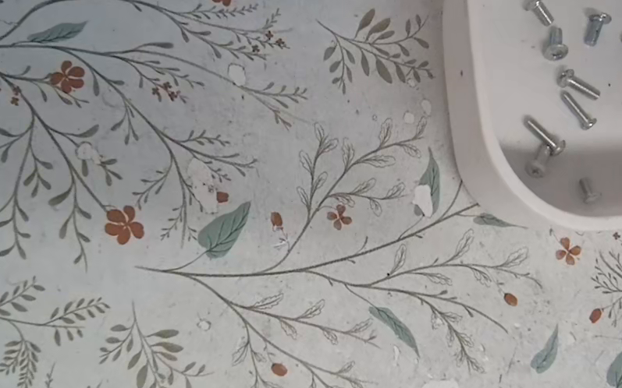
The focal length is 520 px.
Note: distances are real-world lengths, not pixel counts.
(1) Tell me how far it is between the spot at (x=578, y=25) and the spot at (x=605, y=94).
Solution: 40 millimeters
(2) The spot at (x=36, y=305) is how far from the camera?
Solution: 257 millimeters
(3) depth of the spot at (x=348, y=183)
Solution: 281 millimeters
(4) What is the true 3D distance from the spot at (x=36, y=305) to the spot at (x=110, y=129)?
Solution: 88 millimeters
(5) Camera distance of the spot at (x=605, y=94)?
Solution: 299 millimeters
